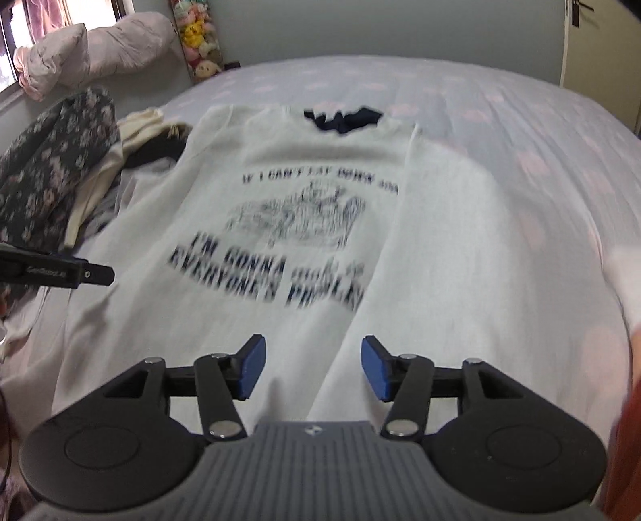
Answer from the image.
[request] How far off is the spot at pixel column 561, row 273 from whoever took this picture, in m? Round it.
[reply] 0.24 m from the camera.
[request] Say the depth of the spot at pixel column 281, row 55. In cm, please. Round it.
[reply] Close to 173 cm.
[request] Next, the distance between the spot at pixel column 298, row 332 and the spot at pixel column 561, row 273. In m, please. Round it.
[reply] approx 0.27 m
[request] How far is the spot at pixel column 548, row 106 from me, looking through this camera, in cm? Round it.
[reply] Maybe 56 cm.
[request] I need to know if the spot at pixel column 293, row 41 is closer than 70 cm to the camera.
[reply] no
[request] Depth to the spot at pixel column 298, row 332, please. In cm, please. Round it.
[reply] Roughly 22 cm.
